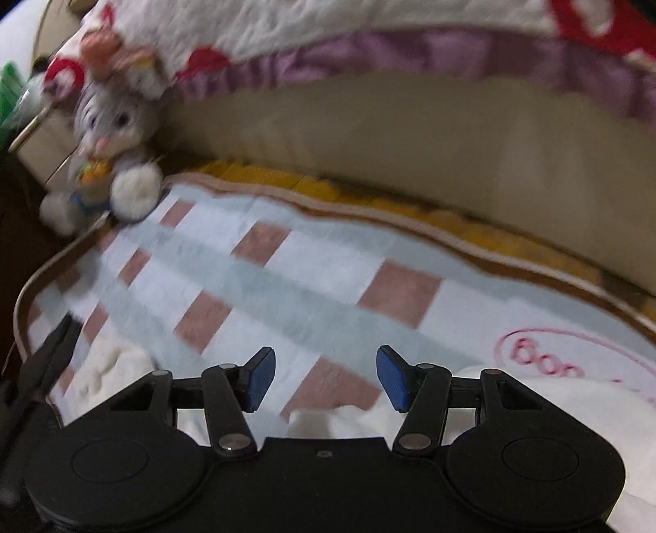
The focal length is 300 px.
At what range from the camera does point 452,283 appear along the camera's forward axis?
0.927 feet

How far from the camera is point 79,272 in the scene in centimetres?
50.1

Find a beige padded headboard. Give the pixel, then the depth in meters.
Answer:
[410,135], 0.312 meters

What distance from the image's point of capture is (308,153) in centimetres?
43.5

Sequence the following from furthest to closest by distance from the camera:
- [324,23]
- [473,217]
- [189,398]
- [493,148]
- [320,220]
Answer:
[320,220] > [473,217] > [493,148] > [324,23] > [189,398]

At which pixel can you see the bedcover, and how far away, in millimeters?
(328, 287), 321 millimeters

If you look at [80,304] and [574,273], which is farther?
[80,304]

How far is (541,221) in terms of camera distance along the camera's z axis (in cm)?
28.3

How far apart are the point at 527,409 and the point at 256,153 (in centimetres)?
55.2

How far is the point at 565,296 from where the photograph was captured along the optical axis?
23.5cm

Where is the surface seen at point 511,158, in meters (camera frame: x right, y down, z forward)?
(0.191, -0.128, 0.253)

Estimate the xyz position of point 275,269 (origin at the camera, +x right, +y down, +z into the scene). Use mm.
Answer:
(-58, -17, 358)

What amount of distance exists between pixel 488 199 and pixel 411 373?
0.298 metres

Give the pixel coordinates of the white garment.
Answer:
(593, 402)

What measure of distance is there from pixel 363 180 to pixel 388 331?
23.6 cm

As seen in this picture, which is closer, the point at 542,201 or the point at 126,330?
the point at 542,201

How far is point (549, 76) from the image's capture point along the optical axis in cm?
15.6

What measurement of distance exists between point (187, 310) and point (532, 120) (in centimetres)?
43.9

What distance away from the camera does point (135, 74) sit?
36.4 cm

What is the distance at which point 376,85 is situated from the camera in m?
0.275
